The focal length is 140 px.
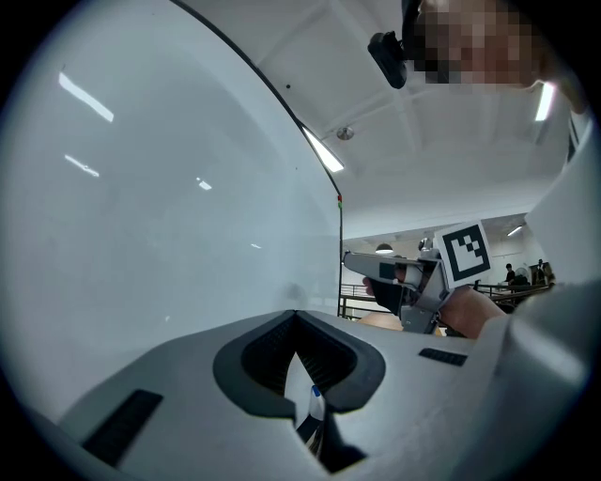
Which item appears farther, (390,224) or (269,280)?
(390,224)

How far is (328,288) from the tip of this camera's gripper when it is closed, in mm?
356

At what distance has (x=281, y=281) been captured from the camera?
0.774 ft

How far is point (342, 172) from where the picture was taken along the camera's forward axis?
112.49 inches

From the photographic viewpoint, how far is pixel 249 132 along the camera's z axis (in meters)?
0.181

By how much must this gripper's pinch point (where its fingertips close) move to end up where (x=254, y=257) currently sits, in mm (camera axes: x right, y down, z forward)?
(-70, -30, 79)

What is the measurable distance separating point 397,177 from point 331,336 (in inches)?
135.54

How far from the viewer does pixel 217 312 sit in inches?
5.27

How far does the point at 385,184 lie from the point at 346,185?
2.898 ft

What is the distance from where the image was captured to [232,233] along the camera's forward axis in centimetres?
16.0

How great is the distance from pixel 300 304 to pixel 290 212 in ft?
0.628

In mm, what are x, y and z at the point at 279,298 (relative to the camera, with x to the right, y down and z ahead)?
(-34, 97, 228)

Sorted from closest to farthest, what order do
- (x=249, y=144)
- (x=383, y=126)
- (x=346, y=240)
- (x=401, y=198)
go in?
(x=249, y=144)
(x=383, y=126)
(x=401, y=198)
(x=346, y=240)

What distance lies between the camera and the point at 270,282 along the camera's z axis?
21.4 cm

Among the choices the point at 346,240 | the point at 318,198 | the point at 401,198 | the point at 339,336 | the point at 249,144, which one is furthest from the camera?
the point at 346,240

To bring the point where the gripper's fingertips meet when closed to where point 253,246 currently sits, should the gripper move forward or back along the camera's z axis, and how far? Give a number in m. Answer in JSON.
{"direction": "forward", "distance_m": 0.078}

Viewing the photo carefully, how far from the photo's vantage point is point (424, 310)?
0.424ft

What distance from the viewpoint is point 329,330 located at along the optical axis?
2.89 inches

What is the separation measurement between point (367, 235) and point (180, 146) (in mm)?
2994

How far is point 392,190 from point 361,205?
0.744 m

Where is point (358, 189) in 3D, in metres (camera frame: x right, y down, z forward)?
(1.353, -1.199, 3.034)

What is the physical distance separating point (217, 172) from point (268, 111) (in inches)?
7.58

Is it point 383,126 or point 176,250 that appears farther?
point 383,126

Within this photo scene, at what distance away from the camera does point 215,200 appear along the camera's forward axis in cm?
14.1

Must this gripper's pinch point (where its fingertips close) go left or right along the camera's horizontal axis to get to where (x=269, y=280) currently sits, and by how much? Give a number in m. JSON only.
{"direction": "left", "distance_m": 0.055}

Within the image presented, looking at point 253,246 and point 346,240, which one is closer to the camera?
point 253,246

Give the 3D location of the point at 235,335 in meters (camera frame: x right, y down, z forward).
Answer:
(-0.034, 0.051, 0.064)
